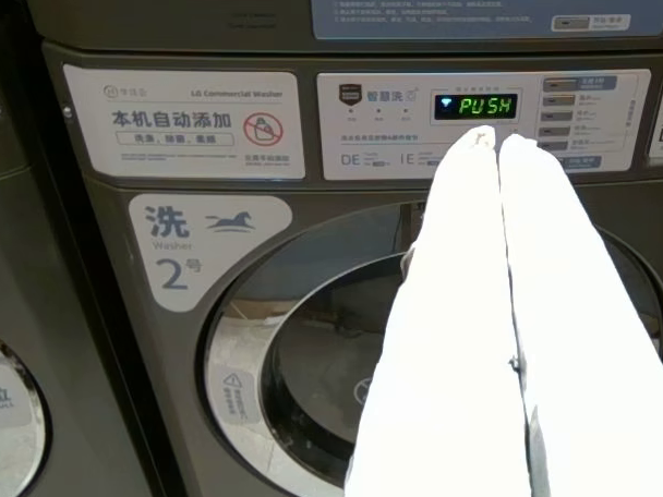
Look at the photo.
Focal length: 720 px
Distance of the white tag @ column 176, row 122 from the lens? -> Around 59.8 cm.
What size is the white tag @ column 176, row 122 along its longest edge? -> Around 18.7 cm.
